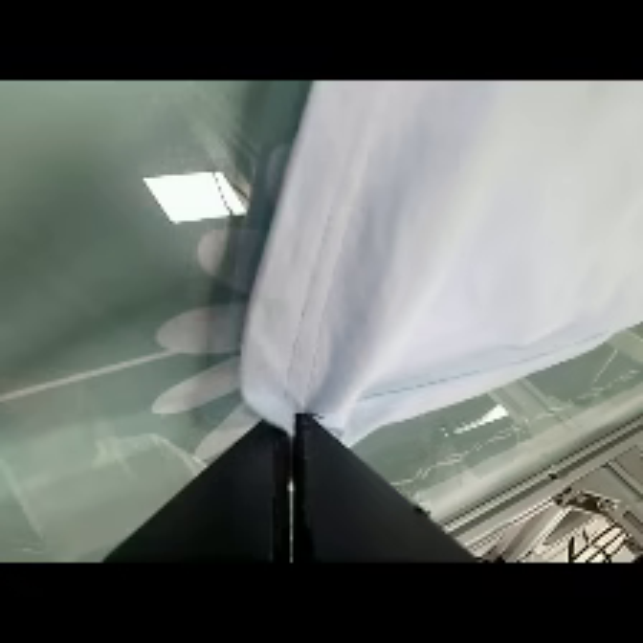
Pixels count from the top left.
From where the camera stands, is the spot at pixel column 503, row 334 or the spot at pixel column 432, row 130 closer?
spot at pixel column 432, row 130
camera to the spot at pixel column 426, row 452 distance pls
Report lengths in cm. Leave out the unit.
28.6
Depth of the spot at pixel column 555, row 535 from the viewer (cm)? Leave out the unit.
51.9
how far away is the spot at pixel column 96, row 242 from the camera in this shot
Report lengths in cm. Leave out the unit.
12.1
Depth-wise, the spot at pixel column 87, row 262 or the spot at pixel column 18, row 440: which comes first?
spot at pixel column 87, row 262
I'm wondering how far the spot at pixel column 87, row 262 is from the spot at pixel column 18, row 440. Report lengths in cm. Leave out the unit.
4.6
